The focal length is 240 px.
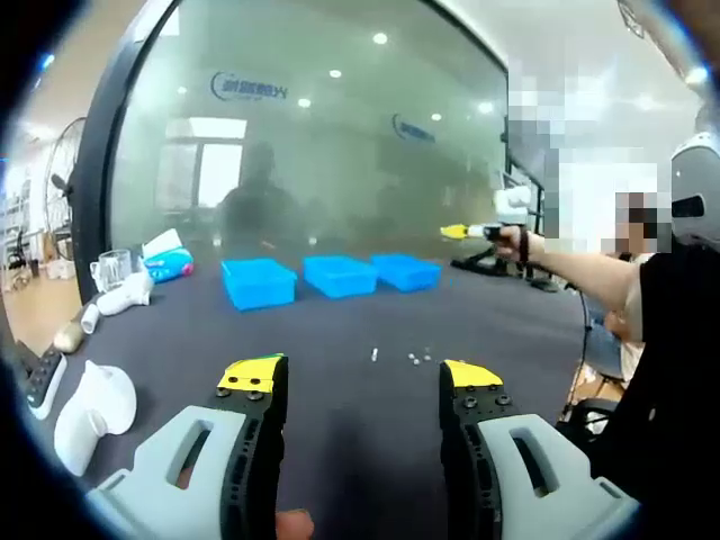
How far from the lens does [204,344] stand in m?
0.24

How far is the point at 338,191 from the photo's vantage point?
729mm

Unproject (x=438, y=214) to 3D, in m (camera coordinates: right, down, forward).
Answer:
(0.316, -0.210, 1.008)

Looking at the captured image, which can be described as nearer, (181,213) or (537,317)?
(537,317)

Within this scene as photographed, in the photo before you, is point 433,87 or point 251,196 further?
point 433,87

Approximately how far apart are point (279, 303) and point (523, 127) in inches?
42.56

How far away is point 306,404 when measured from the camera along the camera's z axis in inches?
7.25

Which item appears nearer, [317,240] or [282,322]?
[282,322]

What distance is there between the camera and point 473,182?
1.11 meters

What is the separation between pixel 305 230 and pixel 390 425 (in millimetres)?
618

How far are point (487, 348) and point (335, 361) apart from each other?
217 millimetres

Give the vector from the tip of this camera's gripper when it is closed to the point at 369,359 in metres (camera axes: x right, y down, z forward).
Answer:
(0.006, 0.067, 0.147)

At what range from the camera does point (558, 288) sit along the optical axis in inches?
24.89

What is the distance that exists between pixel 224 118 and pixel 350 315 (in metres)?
0.61

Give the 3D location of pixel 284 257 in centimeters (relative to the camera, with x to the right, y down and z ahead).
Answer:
(-24.6, -1.4, 68.2)

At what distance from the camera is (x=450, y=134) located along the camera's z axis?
3.121 ft

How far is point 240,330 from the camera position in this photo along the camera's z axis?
0.29 m

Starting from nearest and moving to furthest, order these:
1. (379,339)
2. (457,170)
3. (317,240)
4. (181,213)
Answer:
(379,339)
(181,213)
(317,240)
(457,170)

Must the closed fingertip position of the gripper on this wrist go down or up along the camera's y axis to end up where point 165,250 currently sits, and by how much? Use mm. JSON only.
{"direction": "up", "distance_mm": 77}

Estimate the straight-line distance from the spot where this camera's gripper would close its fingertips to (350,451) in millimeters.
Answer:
94

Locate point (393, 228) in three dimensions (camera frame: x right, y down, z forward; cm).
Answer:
(9.9, -12.4, 88.7)

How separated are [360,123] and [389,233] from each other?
1.361 ft

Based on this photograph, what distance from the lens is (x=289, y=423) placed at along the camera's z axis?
0.16m

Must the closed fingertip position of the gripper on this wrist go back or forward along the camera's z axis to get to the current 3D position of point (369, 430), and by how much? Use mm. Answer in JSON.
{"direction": "forward", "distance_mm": 37}

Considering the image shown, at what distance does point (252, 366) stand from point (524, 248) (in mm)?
476

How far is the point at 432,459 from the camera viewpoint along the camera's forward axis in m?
0.13

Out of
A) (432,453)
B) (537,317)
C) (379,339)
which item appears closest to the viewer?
(432,453)
